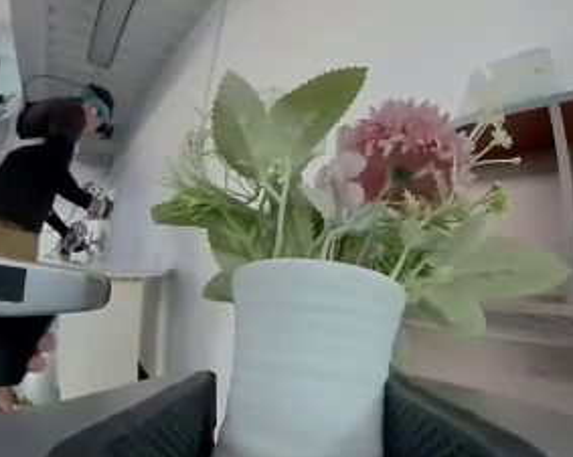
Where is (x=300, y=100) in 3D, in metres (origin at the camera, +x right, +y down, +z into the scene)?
(0.005, -0.047, 0.106)

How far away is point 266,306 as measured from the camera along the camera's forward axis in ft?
0.315

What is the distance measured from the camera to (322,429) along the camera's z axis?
0.084 m

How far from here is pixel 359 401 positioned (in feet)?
0.293

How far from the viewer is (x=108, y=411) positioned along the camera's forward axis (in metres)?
0.065

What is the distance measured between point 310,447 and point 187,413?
0.130 ft

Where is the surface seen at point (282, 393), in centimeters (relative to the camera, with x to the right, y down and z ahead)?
(-0.1, 5.0, 8.6)

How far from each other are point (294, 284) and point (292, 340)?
0.017 meters

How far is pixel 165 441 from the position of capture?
7.5cm

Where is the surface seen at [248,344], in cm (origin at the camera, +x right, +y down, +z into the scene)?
(-1.3, 3.8, 9.6)

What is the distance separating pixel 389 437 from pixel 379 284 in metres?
0.056

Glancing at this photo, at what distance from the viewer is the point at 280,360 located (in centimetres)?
8.9

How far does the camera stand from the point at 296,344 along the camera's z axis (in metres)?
0.090

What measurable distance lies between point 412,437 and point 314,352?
0.135ft

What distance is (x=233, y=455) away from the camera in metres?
0.087

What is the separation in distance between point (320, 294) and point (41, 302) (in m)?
0.135

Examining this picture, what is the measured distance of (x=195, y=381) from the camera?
9.6 centimetres
